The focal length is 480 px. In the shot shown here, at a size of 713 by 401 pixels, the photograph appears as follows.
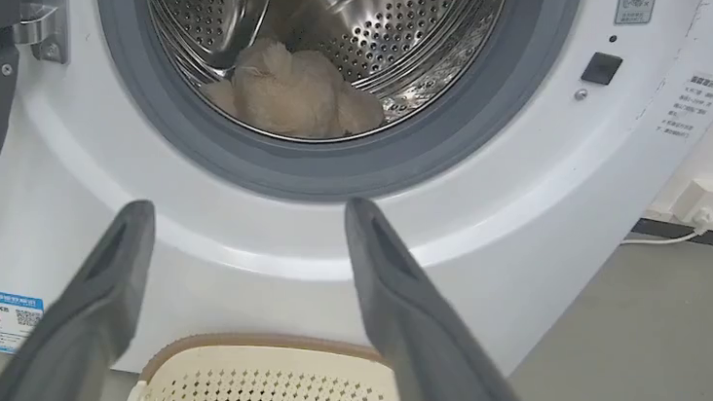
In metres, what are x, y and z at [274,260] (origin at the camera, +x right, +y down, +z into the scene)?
(-0.082, 0.059, 0.460)

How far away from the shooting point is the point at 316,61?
2.113 feet

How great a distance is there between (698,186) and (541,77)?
0.996m

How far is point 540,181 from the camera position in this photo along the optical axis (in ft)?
1.445

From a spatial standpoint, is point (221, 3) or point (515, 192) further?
point (221, 3)

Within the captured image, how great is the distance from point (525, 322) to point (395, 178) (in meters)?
0.224

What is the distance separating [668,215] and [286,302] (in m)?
1.070

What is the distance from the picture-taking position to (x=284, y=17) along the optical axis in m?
0.697

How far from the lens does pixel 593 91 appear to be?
39.9 centimetres

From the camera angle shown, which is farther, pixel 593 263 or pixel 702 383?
pixel 702 383

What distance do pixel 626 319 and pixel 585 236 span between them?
60.1 cm

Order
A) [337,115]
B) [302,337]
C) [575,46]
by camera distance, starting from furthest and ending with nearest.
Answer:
[337,115]
[302,337]
[575,46]

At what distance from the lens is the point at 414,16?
72.6 centimetres

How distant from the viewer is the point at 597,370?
33.03 inches

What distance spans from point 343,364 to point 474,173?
249 mm

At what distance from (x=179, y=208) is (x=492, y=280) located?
0.999ft

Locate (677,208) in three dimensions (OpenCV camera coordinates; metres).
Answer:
(0.717, 0.017, 1.209)

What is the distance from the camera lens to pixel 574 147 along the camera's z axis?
0.426m

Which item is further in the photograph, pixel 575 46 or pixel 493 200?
pixel 493 200

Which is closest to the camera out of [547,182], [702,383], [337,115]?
[547,182]

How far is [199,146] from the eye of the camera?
0.387m

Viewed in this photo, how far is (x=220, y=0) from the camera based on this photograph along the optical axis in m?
0.669

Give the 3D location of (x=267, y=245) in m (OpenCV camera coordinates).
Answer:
(-0.088, 0.044, 0.456)
